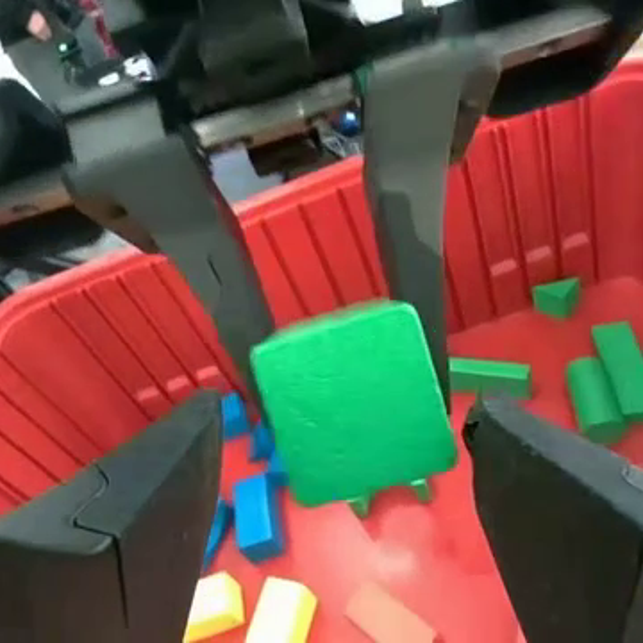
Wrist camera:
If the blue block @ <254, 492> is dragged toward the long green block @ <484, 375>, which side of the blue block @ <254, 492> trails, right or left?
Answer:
left
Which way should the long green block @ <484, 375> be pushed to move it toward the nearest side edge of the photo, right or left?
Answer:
right
